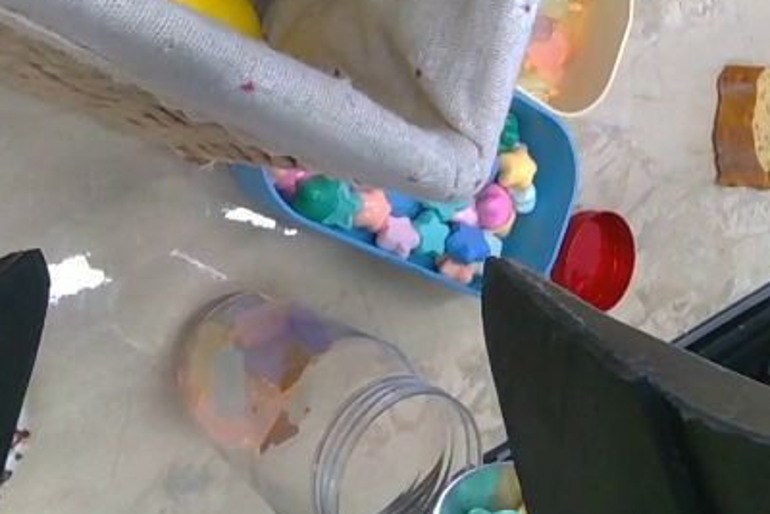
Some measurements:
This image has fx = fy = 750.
### If the centre marker had to be moved to sit on the blue oblong plastic tray seen at (532, 245), should the marker go left or right?
Right

### If someone looks at this photo as it is, which side, right or left, should they search for the red lid seen at (595, 260)?
Right

### To protect a centred gripper from the blue oblong plastic tray seen at (532, 245), on which side should a bumper pad go, left or right?
Right

